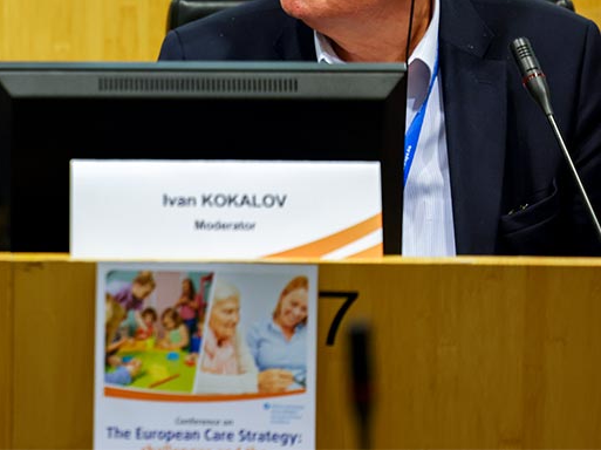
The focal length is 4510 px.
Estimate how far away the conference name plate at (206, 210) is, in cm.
434.8
